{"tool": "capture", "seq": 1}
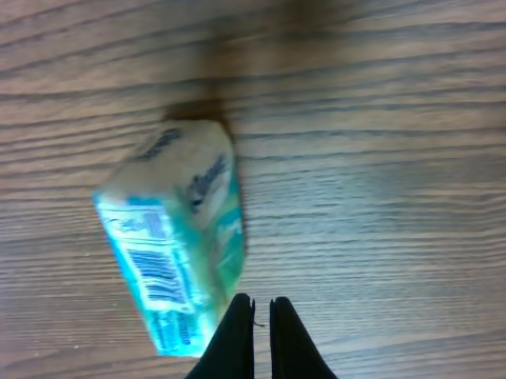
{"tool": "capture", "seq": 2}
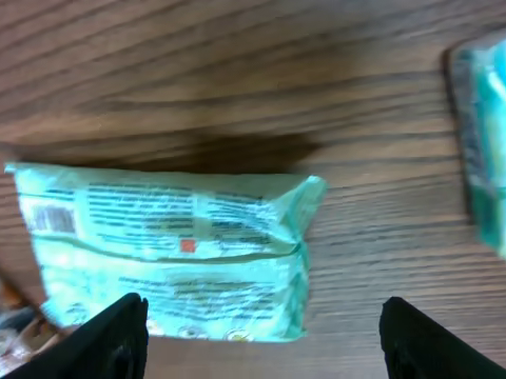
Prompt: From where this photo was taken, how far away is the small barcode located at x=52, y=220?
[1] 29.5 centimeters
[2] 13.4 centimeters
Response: [2]

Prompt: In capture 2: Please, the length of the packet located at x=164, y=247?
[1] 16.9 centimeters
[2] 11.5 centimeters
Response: [2]

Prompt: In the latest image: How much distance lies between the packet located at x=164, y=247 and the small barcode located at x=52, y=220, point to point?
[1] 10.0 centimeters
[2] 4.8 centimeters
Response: [2]

